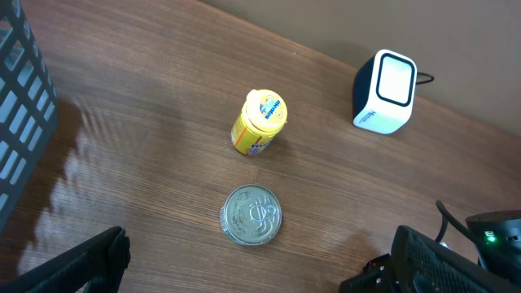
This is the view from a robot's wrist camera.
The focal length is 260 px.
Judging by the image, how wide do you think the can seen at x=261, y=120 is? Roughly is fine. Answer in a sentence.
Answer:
The real-world width of the can seen at x=261, y=120 is close to 52 millimetres.
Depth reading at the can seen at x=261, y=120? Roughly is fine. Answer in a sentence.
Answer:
The depth of the can seen at x=261, y=120 is 311 millimetres.
